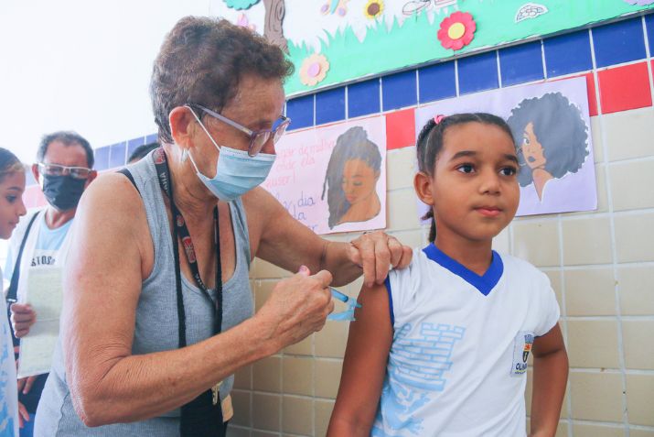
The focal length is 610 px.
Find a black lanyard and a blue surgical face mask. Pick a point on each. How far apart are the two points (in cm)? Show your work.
Black lanyard: at (189, 249), depth ≈ 103.3 cm
Blue surgical face mask: at (234, 170), depth ≈ 104.0 cm
Offset across the image ≈ 15.2 cm
Depth offset = 104.0 − 103.3 = 0.7 cm
Total distance = √(offset across the image² + depth offset²) = √(15.2² + 0.7²) = 15.2 cm
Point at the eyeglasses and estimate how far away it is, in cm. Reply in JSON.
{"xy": [252, 135], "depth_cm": 103.8}
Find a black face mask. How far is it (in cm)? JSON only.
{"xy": [63, 191], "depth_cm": 174.3}
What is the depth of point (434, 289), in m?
1.017
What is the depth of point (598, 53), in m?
1.221
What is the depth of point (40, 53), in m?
2.419
